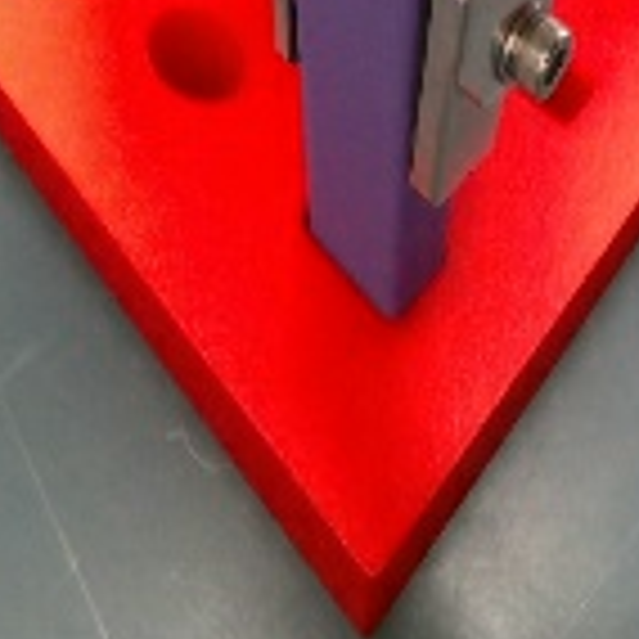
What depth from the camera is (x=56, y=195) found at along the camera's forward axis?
231 millimetres

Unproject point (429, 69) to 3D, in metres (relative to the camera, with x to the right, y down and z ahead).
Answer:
(0.019, -0.032, 0.119)

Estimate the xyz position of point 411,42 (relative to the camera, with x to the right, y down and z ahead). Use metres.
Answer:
(0.016, -0.036, 0.118)

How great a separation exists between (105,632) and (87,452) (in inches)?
1.62

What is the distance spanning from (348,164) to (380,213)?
0.035 feet

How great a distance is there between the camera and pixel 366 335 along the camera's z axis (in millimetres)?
183

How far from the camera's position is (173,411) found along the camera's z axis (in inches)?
8.88

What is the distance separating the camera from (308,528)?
0.184 meters

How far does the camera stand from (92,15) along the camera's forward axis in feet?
0.719

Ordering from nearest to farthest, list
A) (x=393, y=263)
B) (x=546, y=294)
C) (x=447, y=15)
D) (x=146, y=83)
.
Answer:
(x=447, y=15)
(x=393, y=263)
(x=546, y=294)
(x=146, y=83)

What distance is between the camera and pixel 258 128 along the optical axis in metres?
0.205

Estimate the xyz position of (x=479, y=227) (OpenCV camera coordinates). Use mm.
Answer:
(44, -19, 191)

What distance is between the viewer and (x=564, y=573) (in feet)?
0.673

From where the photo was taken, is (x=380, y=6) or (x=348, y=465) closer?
(x=380, y=6)

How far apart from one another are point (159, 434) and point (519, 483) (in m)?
0.111

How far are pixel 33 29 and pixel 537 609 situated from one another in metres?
0.201

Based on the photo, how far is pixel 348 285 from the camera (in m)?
0.189

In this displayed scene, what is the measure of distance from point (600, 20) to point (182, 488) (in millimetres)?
175

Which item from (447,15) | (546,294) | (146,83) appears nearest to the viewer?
(447,15)

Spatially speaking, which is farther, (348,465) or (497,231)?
(497,231)

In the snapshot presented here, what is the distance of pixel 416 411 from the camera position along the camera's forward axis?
0.175 metres

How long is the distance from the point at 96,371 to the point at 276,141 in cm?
8.3

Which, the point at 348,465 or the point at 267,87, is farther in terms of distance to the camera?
the point at 267,87
